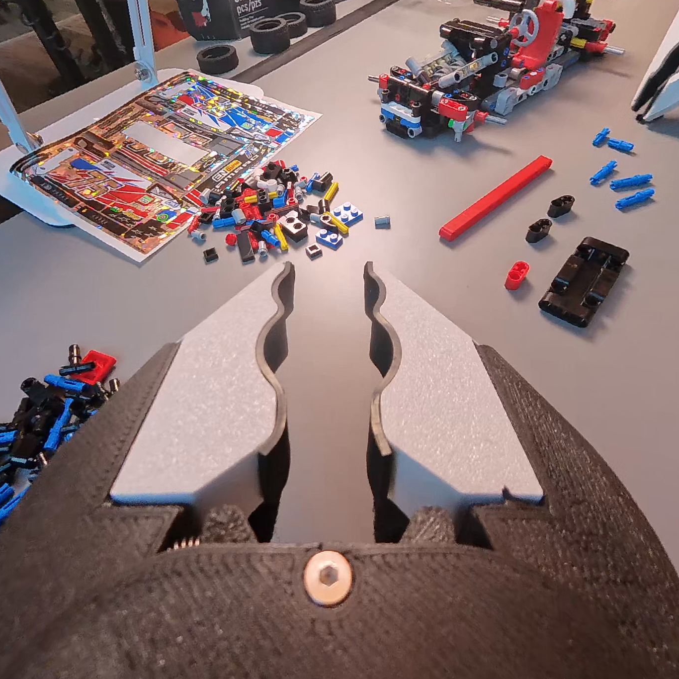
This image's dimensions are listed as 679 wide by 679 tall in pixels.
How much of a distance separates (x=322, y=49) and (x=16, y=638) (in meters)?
0.505

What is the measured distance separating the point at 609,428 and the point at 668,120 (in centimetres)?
26.0

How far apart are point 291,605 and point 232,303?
7.5cm

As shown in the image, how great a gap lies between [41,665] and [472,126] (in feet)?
1.106

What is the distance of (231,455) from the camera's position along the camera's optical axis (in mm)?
71

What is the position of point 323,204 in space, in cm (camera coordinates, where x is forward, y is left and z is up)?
(25.7, 1.1, 9.1)

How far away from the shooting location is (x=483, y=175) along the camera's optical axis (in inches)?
10.55

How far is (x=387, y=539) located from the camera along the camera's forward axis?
157 millimetres

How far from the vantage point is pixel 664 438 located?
16.7cm

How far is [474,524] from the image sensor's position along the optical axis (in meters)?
0.065

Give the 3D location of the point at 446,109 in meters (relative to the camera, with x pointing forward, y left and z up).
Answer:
(0.272, -0.076, 0.165)

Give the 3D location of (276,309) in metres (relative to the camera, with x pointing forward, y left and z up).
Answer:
(0.106, 0.017, 0.008)

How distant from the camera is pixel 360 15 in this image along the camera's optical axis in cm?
45.6

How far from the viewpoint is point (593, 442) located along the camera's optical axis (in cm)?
16.9

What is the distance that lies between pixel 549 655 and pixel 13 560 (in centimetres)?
6.9

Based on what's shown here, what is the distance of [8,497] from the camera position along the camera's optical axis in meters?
0.174

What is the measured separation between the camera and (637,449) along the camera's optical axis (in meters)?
0.166

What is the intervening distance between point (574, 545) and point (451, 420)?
2.5 cm
